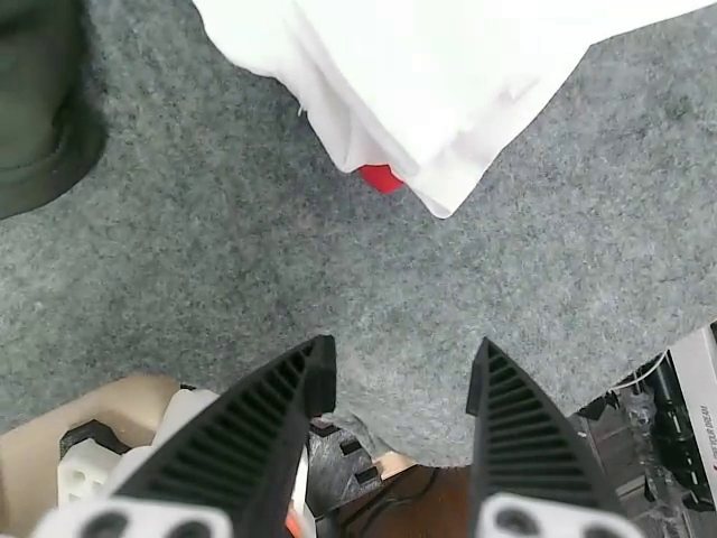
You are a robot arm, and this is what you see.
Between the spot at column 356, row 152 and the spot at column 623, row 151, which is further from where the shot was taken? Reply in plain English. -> The spot at column 623, row 151.
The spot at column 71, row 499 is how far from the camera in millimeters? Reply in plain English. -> That's 207 mm.
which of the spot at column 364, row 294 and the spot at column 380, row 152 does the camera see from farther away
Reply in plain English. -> The spot at column 364, row 294 is more distant.
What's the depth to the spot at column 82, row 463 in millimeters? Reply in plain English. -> About 206 mm from the camera.
